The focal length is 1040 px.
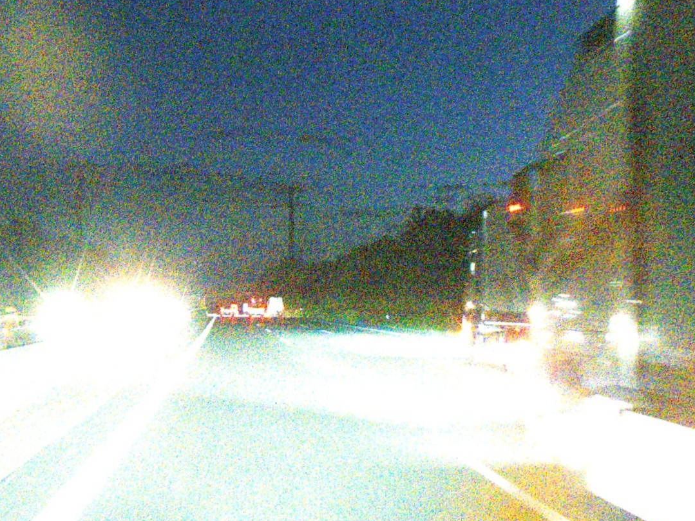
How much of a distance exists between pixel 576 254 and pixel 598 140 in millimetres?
869

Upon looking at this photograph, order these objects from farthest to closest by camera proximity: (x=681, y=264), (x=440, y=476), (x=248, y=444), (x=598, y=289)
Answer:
(x=248, y=444) > (x=440, y=476) > (x=598, y=289) > (x=681, y=264)

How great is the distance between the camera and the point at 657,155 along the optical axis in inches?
284

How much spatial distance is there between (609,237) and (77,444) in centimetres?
601

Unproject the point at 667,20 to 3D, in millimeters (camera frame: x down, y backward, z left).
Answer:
(-1520, -7205, -2121)

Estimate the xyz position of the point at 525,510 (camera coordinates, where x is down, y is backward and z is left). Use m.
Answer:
(1.78, -7.87, -1.33)

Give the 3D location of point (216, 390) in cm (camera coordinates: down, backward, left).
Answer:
(219, -1824, 233)

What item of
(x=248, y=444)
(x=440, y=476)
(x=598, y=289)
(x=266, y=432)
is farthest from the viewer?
(x=266, y=432)

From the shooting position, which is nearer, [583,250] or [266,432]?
[583,250]

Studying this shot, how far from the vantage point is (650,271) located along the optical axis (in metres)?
7.21

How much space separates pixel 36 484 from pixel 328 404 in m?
7.99

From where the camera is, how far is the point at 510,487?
349 inches

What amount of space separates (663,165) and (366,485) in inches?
137

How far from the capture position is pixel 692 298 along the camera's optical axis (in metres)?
6.69

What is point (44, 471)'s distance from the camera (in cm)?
903

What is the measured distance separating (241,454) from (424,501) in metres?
2.86

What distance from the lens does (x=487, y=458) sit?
1055 centimetres

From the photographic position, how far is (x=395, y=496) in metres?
8.33

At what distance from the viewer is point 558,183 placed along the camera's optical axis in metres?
8.67

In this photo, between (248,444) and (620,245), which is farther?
(248,444)

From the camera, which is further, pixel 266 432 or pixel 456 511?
pixel 266 432

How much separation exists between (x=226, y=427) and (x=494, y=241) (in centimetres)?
1475

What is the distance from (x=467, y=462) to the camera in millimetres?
10334
